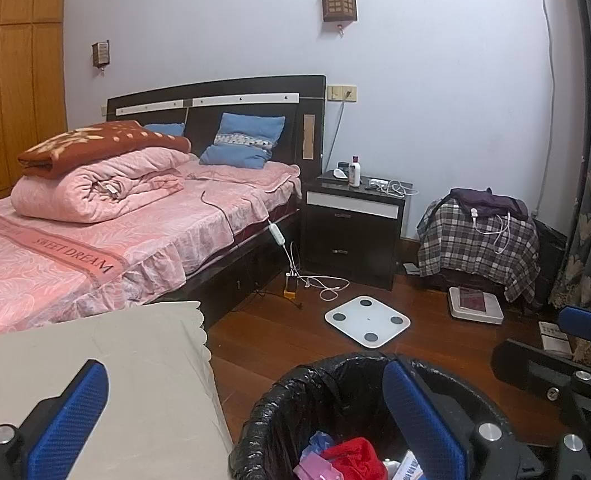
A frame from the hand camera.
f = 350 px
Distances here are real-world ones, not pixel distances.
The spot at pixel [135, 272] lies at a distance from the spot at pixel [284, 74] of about 1493 millimeters.
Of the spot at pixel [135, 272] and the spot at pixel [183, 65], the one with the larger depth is the spot at pixel [183, 65].
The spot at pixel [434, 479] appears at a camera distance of 77 millimeters.
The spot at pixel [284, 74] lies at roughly 1879 millimeters from the camera.
